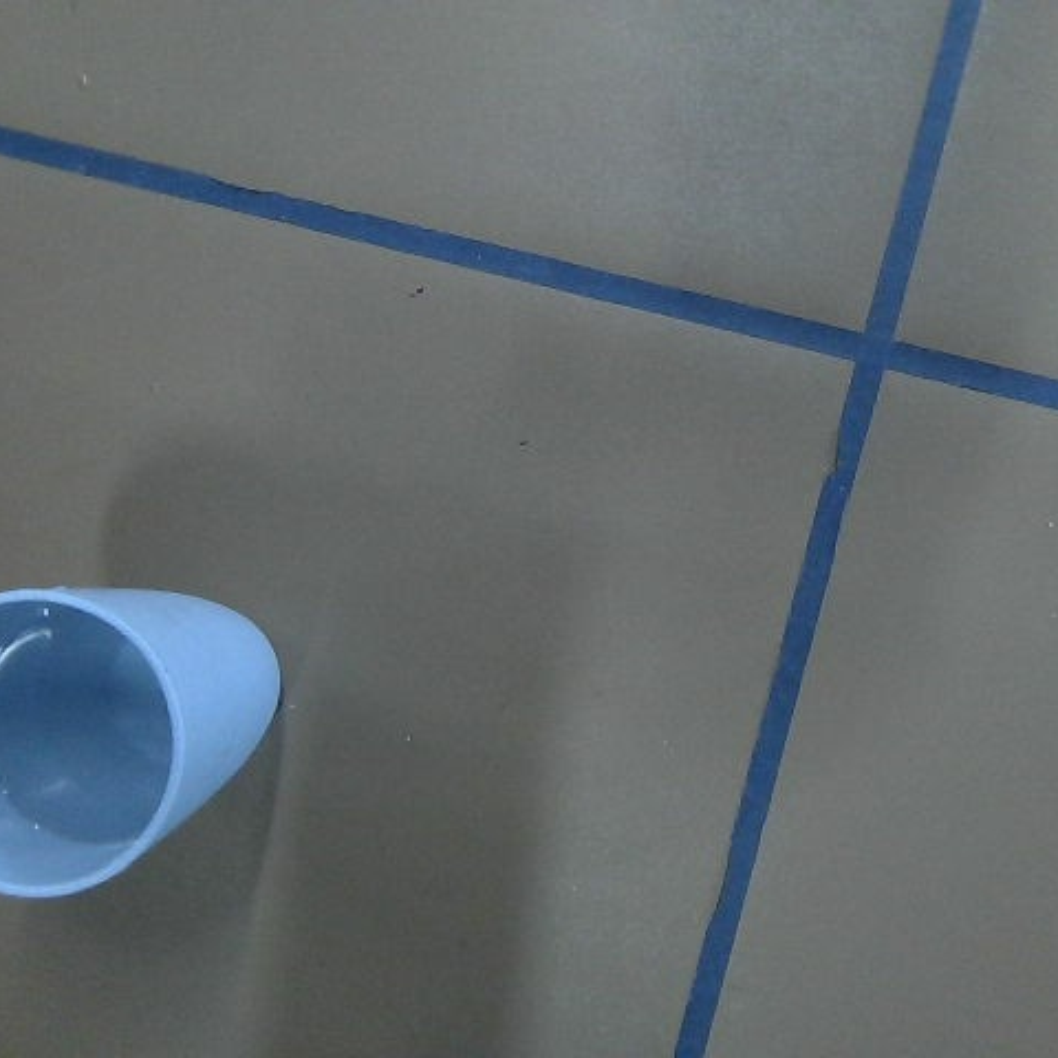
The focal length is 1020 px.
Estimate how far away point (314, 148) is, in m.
0.360
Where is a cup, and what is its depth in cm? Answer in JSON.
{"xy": [65, 721], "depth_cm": 32.8}
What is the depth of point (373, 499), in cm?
36.0
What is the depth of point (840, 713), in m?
0.352
